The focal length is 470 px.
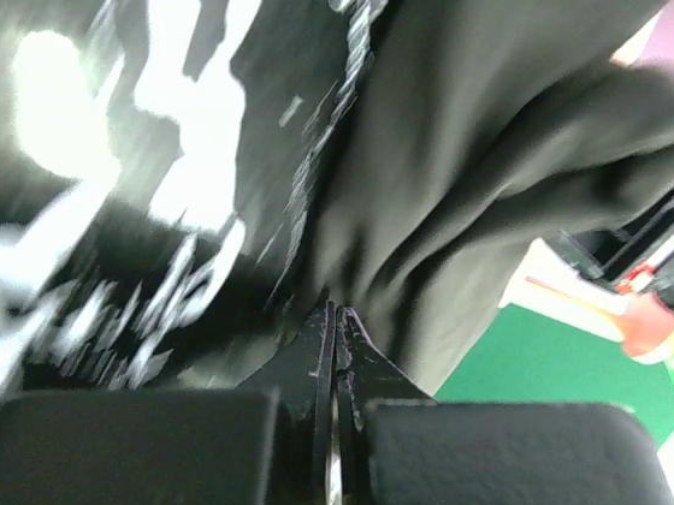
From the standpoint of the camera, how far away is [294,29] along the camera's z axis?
0.261 ft

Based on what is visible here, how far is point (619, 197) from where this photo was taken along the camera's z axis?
0.15 m

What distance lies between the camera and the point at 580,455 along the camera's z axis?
30mm

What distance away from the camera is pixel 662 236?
0.782 ft

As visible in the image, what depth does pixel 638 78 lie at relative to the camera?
12.8 cm

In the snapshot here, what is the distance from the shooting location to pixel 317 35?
8.5 centimetres

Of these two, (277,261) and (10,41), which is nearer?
(10,41)

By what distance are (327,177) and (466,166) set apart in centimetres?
4.1

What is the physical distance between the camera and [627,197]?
0.15 m

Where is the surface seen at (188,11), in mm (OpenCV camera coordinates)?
(-19, -31, 61)

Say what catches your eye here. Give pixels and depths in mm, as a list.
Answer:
- dark cloth (485,143): 129 mm

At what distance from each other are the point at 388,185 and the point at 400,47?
0.03 m

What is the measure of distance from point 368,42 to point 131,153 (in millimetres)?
61

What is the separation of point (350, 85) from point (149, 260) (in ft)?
0.19

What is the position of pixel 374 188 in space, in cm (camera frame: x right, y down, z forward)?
(0.9, -1.6, 11.8)

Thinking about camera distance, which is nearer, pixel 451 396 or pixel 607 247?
pixel 607 247

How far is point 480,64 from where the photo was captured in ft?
0.36

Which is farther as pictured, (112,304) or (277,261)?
(277,261)
